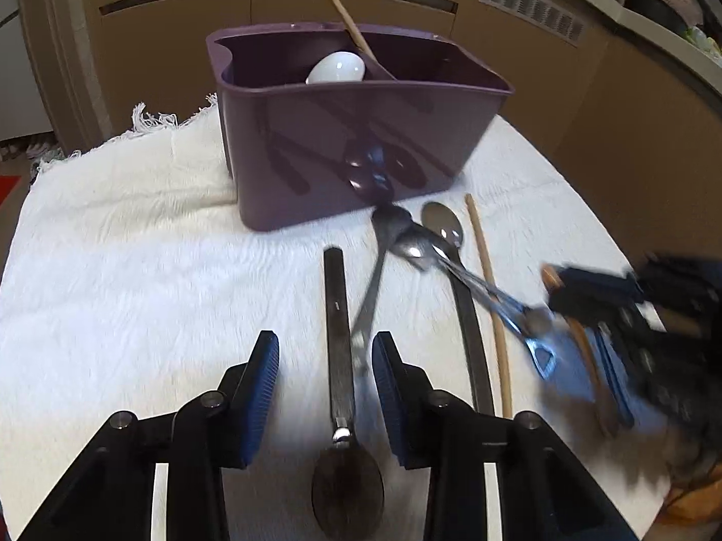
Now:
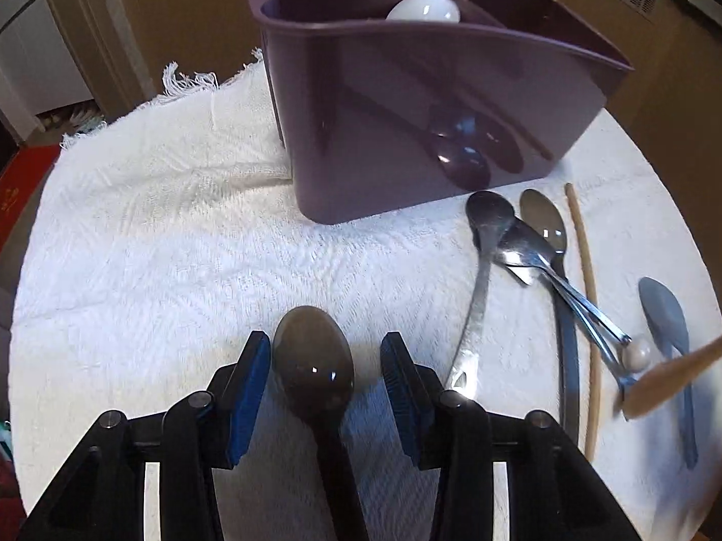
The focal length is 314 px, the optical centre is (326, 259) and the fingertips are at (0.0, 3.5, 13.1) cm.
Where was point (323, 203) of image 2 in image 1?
[261, 217]
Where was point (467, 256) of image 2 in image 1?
[372, 251]
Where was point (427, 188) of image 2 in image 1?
[341, 204]
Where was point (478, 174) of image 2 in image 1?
[383, 191]
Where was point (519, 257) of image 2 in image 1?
[417, 250]
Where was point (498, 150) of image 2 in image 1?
[402, 172]
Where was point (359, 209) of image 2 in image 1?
[288, 221]
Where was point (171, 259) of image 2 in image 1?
[141, 260]
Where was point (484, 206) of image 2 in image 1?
[386, 215]
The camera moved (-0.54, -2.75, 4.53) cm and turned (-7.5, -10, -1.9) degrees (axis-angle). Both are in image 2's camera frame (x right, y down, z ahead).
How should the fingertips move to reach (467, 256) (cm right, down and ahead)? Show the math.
Same point in image 1: (372, 251)
Lens distortion: small
Corrected for the turn = (372, 251) rotated by (7.5, 10, 1.9) degrees = (432, 211)
Parallax in y = 211 - 256 = -45 px
Pixels from centre = 211 - 259 = -48 px
Depth = (focal length * move down - pixels from centre * move ahead) / parallax = (314 * (-2.75) - (-48) * 4.53) / (-45) = (-863.5 - (-217.44)) / (-45) = -646.06 / (-45) = 14.4 cm
Right of the camera: about 7.0 cm
Down from the camera: about -0.2 cm
From the fingertips = (right, down, depth) - fingertips = (7.0, -0.2, 14.4) - (0.0, 3.5, 13.1) = (7.0, -3.7, 1.3) cm
Between the fingers? no
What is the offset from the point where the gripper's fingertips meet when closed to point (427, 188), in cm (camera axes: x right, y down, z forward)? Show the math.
Same point in image 1: (341, 204)
Lens distortion: too large to triangulate
Depth by eye: about 15.2 cm
Right of the camera: about 5.2 cm
Down from the camera: about -3.6 cm
From the fingertips = (right, down, depth) - fingertips = (5.2, -3.6, 15.2) - (0.0, 3.5, 13.1) = (5.2, -7.1, 2.1) cm
Between the fingers? no
